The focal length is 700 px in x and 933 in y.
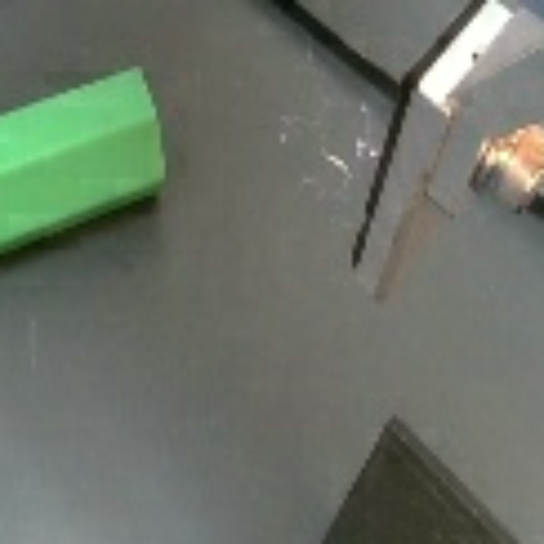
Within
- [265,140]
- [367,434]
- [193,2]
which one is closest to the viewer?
[367,434]

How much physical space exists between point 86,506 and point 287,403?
7.6 centimetres

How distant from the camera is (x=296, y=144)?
0.312 meters

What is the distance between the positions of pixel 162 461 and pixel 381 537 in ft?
0.243

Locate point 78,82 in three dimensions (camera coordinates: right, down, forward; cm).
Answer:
(-9.0, -6.6, 31.3)

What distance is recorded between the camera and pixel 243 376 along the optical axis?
0.259m

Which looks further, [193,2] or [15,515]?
[193,2]

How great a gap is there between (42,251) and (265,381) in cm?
9.7

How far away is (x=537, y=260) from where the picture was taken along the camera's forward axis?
0.299 m

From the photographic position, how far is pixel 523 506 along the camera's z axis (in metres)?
0.252

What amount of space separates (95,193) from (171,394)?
0.210ft

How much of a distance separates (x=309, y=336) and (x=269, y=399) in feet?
0.085

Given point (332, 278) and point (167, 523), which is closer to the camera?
point (167, 523)

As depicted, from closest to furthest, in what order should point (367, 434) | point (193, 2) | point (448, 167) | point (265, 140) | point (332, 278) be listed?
point (448, 167) → point (367, 434) → point (332, 278) → point (265, 140) → point (193, 2)

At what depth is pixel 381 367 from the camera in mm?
268

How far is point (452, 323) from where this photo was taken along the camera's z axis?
28.1 cm

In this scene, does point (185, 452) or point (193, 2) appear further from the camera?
point (193, 2)

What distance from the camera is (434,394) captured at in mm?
267

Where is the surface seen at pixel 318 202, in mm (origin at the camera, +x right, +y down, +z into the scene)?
(19, -22, 299)

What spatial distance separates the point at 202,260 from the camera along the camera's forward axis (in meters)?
0.279

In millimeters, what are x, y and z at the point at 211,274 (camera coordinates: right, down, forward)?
(-24, 1, 277)

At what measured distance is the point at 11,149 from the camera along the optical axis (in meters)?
0.245
